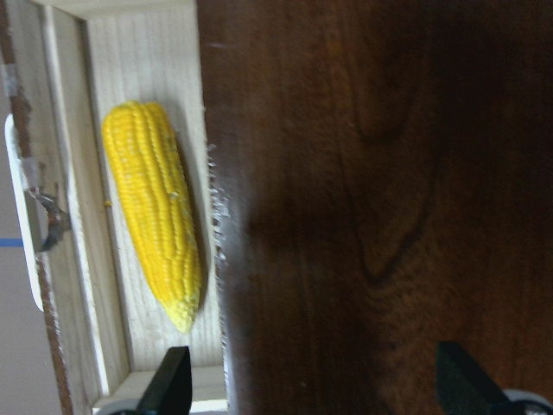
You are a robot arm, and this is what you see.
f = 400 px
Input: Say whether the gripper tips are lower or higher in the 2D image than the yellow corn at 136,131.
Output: lower
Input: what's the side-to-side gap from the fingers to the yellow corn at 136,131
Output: left: 112 millimetres
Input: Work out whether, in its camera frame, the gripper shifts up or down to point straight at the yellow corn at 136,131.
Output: up
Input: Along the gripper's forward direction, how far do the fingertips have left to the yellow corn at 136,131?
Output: 128 millimetres
